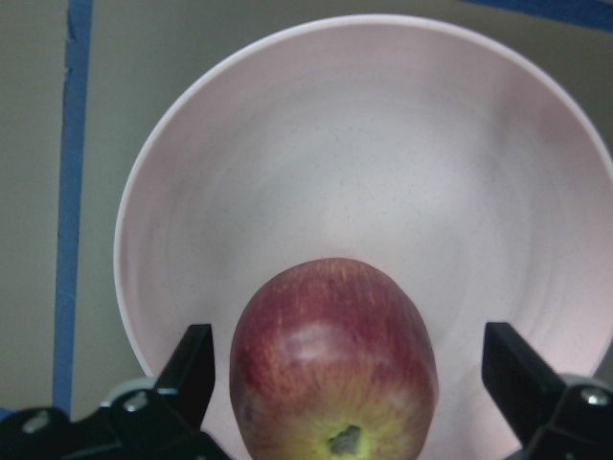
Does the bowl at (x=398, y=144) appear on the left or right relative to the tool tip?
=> right
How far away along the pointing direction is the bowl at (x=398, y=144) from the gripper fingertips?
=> 0.034 metres
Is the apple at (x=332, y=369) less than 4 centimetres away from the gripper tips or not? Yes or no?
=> yes
